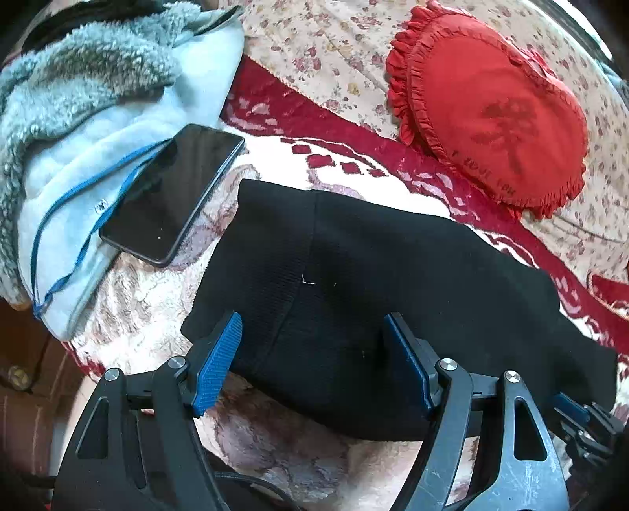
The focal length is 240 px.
The distance from the camera to the black pants located at (385,283) is 0.131 m.
The black phone located at (173,193) is at a depth of 0.181 m.
Comparing the red heart-shaped cushion located at (491,106) with point (319,408), the nearer to the camera is point (319,408).
In camera coordinates, point (367,405) has a depth of 0.103 m.
